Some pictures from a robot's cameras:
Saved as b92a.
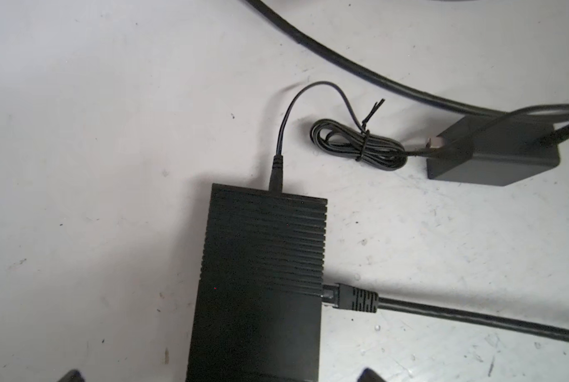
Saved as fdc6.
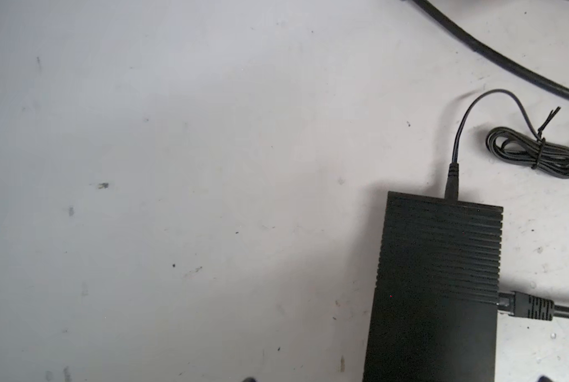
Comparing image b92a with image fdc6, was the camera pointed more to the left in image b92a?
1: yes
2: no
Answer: 2
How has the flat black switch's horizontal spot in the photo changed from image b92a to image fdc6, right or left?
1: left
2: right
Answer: 2
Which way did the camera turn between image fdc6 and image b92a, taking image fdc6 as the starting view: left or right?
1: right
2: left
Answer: 1
